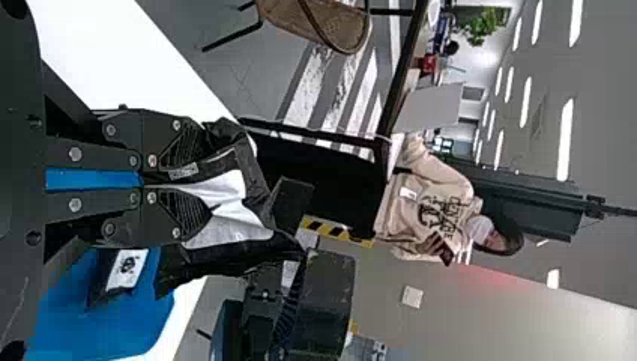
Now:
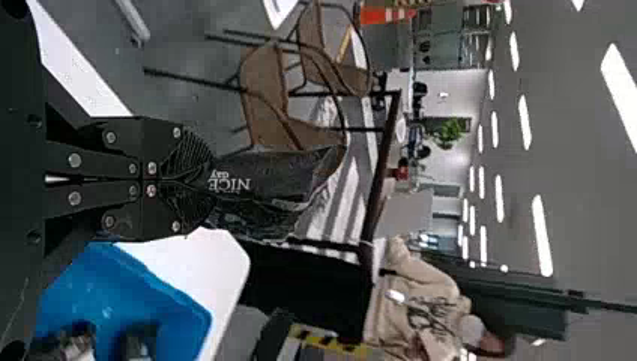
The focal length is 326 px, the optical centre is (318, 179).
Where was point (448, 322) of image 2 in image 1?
[458, 221]
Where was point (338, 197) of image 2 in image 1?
[354, 94]
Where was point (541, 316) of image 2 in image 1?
[553, 219]
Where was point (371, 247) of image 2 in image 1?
[388, 143]
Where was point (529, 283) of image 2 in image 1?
[548, 187]
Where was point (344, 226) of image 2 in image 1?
[359, 125]
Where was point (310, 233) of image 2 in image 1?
[323, 128]
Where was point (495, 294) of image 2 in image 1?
[509, 196]
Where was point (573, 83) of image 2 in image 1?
out of view
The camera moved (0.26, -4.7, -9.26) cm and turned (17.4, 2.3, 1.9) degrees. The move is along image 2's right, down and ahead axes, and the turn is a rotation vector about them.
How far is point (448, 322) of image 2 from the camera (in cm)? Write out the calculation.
Same point in image 1: (458, 221)
Lens distortion: small
With the camera's turn undone = (458, 221) rotated by (-17.4, -2.3, -1.9) degrees = (457, 322)
Disparity in x = 457 - 448 = 9 px, too small to triangulate
Estimated depth ≈ 163.1 cm
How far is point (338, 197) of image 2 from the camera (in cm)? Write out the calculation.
Same point in image 1: (354, 94)
Lens distortion: small
With the camera's turn undone = (354, 94) rotated by (-17.4, -2.3, -1.9) degrees = (339, 194)
Disparity in y = 194 - 197 = -3 px, too small to triangulate
Estimated depth ≈ 435.5 cm
